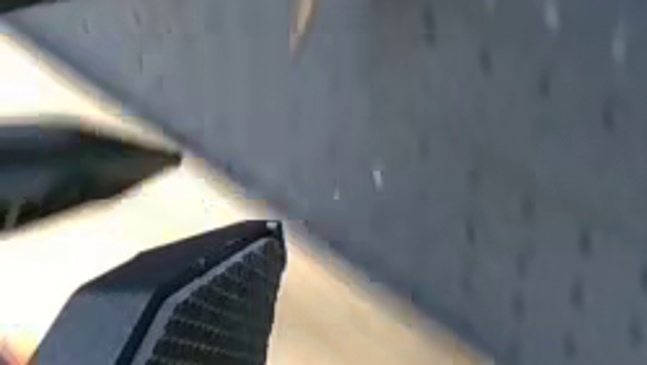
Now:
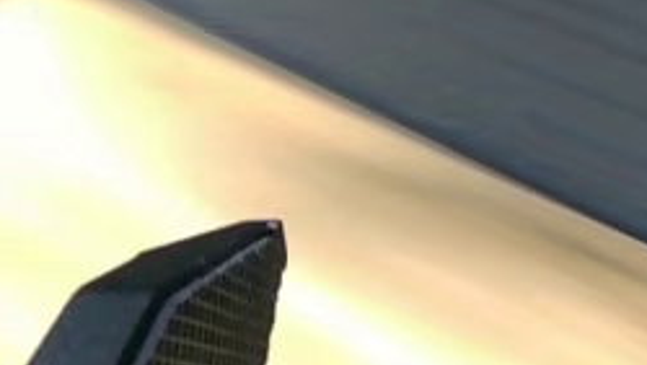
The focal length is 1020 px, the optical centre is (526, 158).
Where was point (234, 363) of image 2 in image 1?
on the gripper
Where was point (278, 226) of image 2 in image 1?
on the gripper
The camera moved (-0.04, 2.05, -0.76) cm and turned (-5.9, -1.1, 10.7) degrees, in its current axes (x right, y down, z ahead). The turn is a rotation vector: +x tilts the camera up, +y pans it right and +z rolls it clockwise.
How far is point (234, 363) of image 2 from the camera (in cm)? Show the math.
Match in image 1: it moves with the camera, so can't triangulate
Estimated depth ≈ 9.1 cm
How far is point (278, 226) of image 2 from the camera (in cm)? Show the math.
Match in image 1: it moves with the camera, so can't triangulate
Estimated depth ≈ 10.2 cm
